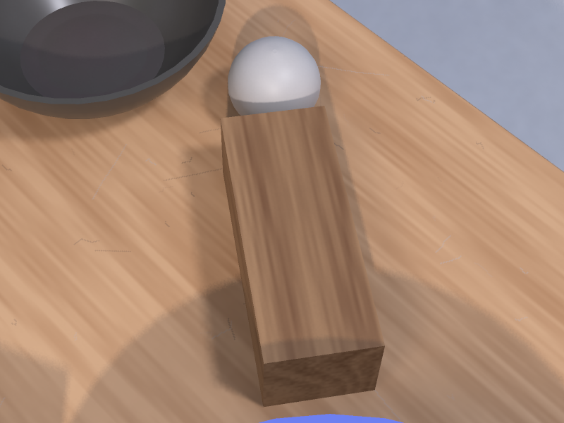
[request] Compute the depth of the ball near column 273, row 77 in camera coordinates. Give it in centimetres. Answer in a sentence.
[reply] The ball near column 273, row 77 lies at roughly 41.9 centimeters from the camera.
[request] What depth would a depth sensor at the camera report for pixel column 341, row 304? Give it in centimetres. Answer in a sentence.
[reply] In camera coordinates, pixel column 341, row 304 has a depth of 36.1 centimeters.
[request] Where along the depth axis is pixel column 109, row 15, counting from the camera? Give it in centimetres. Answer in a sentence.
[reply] Seen from the camera, pixel column 109, row 15 lies at a depth of 48.1 centimeters.
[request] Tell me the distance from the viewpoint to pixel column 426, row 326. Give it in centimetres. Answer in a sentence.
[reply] Pixel column 426, row 326 has a depth from the camera of 39.8 centimeters.
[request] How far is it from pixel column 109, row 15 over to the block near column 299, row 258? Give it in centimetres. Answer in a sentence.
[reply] In the real scene, pixel column 109, row 15 and the block near column 299, row 258 are separated by 17.8 centimeters, point to point.
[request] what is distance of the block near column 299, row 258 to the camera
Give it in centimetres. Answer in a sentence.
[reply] Seen from the camera, the block near column 299, row 258 lies at a depth of 37.1 centimeters.
